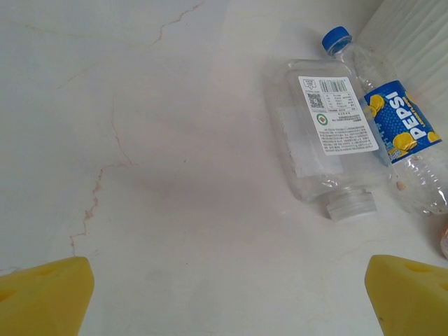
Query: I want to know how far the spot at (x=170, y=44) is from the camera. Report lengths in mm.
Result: 307
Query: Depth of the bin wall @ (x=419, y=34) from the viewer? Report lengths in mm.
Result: 279
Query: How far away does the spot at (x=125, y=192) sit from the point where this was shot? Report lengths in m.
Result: 0.233
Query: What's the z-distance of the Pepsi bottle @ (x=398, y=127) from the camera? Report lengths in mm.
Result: 275
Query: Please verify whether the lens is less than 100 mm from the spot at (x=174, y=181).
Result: no
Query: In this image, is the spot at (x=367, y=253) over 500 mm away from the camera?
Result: no
